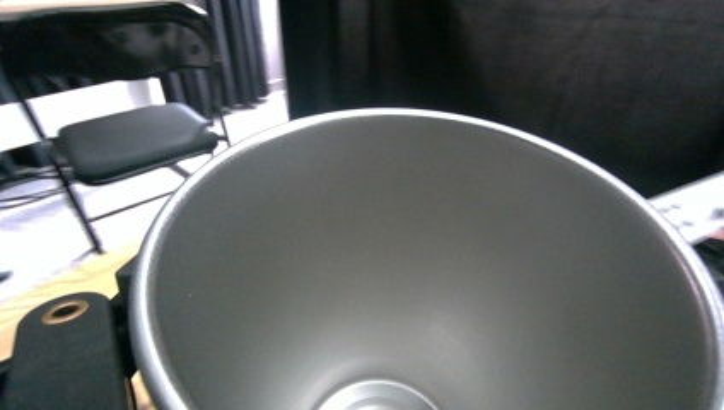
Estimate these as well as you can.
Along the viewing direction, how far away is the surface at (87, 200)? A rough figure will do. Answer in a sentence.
It's about 1.53 m away.
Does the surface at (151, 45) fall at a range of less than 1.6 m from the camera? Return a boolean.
True
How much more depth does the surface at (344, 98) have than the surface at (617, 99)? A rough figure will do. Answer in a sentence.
The surface at (344, 98) is farther by 0.53 m.
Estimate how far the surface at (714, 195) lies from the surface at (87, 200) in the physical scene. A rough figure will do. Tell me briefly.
approx 1.89 m
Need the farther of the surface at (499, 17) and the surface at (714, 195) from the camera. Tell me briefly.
the surface at (499, 17)
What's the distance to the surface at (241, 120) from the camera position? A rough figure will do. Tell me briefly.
Roughly 2.13 m.
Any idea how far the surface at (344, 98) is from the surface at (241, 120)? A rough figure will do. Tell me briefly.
Just about 0.89 m.
